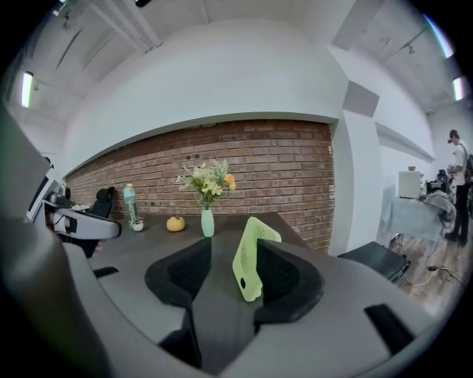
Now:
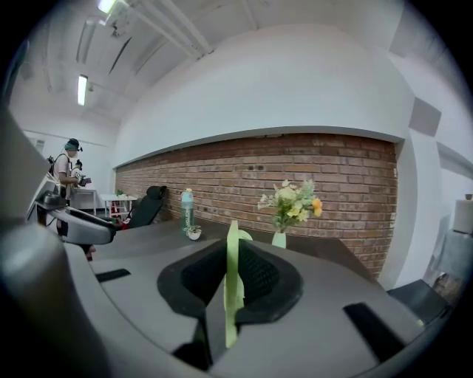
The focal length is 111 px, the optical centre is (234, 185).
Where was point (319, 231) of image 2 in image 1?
[257, 208]
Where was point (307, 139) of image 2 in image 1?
[239, 126]
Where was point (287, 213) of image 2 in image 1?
[202, 190]
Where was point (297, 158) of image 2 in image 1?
[229, 144]
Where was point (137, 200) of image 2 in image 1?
[89, 208]
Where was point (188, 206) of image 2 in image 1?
[131, 200]
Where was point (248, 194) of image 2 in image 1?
hidden
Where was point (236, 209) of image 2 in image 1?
[180, 198]
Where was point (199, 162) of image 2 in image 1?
[142, 158]
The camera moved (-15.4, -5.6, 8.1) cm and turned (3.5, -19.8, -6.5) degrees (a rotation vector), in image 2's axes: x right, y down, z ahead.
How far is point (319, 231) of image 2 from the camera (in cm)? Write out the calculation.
Same point in image 1: (257, 208)
Lens distortion: too large to triangulate
Depth ≈ 58.8 cm
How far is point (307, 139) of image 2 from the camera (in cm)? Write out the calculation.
Same point in image 1: (239, 126)
Lens distortion: too large to triangulate
Depth ≈ 64.4 cm
